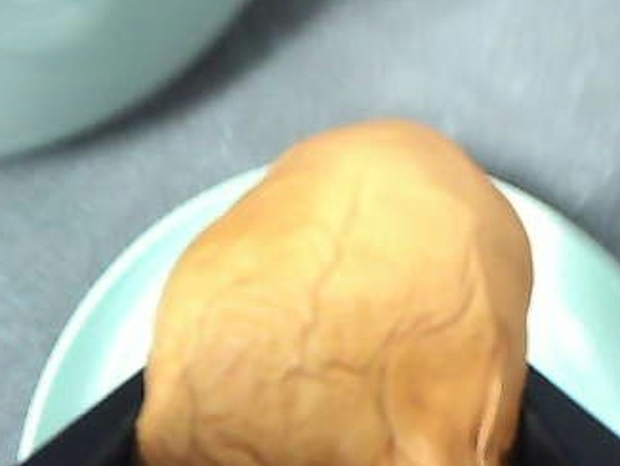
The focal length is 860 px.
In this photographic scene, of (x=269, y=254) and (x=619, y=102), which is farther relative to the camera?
(x=619, y=102)

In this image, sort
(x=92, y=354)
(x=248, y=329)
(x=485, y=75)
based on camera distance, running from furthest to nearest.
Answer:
(x=485, y=75)
(x=92, y=354)
(x=248, y=329)

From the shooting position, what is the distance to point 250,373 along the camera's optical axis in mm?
92

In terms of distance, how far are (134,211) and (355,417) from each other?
227 mm

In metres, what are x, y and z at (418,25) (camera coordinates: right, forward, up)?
(0.039, 0.305, 0.074)

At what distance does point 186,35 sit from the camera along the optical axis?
0.884ft

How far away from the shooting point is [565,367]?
0.27 meters

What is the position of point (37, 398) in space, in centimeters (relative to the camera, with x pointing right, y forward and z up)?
(-8.3, 26.8, -5.0)

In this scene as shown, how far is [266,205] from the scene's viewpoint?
0.10 metres

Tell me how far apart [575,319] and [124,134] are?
6.61 inches

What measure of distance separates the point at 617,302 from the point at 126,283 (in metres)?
0.15

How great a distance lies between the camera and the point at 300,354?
0.09 m

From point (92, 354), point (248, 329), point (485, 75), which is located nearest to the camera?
point (248, 329)

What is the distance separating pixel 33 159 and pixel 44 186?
0.038ft

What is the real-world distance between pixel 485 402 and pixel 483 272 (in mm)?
14

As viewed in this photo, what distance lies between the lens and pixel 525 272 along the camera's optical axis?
10.6 centimetres

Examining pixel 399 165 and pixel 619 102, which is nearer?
pixel 399 165

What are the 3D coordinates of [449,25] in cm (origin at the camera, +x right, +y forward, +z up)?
(5.0, 30.3, 7.4)

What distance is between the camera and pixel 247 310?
94 mm

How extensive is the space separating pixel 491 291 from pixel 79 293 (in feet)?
0.75

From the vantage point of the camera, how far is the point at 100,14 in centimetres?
23.5

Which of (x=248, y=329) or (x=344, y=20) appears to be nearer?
(x=248, y=329)

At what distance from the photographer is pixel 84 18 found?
0.23 m
